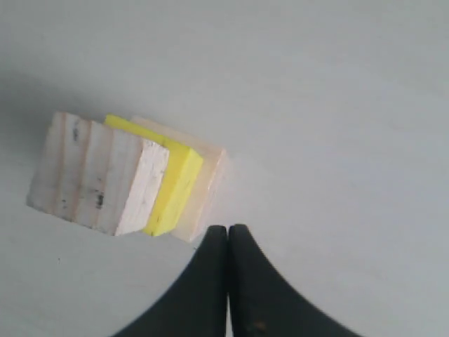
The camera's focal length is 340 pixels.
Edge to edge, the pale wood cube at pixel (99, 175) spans 6.5 cm.
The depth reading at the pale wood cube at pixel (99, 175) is 16.8 cm.
